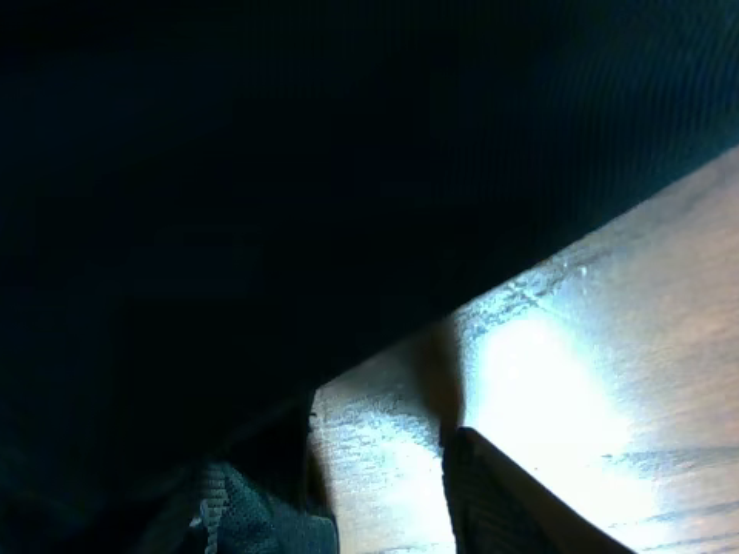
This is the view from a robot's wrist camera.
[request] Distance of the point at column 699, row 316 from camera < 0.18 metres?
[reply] yes
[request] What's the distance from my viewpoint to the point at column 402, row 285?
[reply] 7.9 centimetres
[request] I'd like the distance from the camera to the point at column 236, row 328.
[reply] 8.1 centimetres
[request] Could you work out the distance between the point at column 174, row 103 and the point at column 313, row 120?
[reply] 1.9 centimetres
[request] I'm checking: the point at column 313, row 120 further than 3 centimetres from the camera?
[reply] yes
